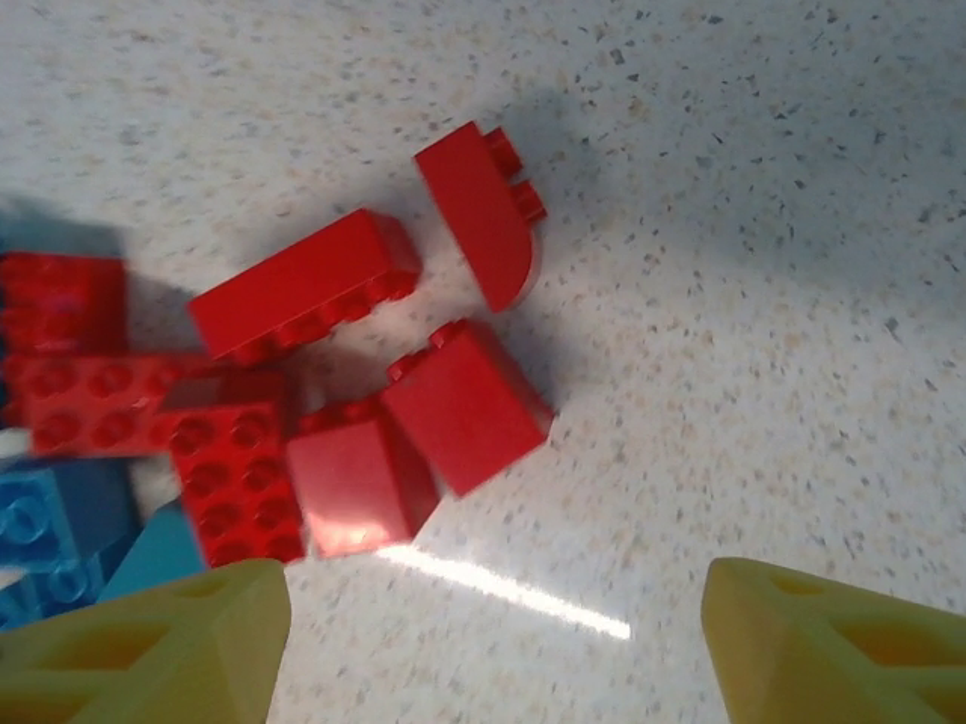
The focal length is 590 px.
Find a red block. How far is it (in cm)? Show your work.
Location: (461, 398)
Opposite edges: (425, 350), (510, 464)
Span in pixels = sqrt((510 - 425)**2 + (464 - 350)**2) = 142 px
Physical span ~ 3.9 cm
Depth = focal length * physical span / span in pixels = 590 * 3.9 / 142 = 16.2 cm
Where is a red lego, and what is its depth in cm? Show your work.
Location: (468, 169)
Opposite edges: (452, 131), (530, 284)
Span in pixels = sqrt((530 - 452)**2 + (284 - 131)**2) = 172 px
Physical span ~ 4.5 cm
Depth = focal length * physical span / span in pixels = 590 * 4.5 / 172 = 15.4 cm
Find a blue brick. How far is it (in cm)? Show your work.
Location: (65, 509)
Opposite edges: (69, 460), (69, 561)
Span in pixels = 561 - 460 = 101 px
Physical span ~ 3.1 cm
Depth = focal length * physical span / span in pixels = 590 * 3.1 / 101 = 18.1 cm
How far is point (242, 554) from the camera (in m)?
0.188
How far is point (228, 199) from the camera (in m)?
0.202
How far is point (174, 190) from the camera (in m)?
0.205
